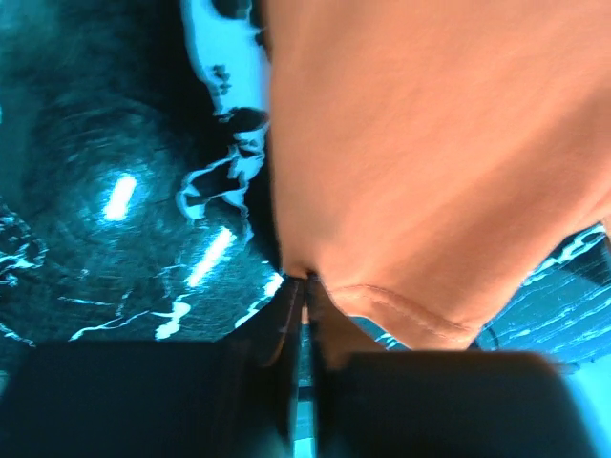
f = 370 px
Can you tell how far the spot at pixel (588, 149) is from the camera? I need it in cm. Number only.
11.3

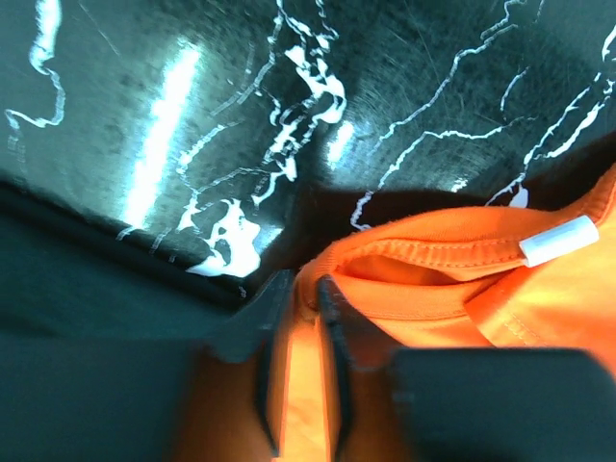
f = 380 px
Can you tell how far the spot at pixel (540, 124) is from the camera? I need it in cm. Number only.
15.5

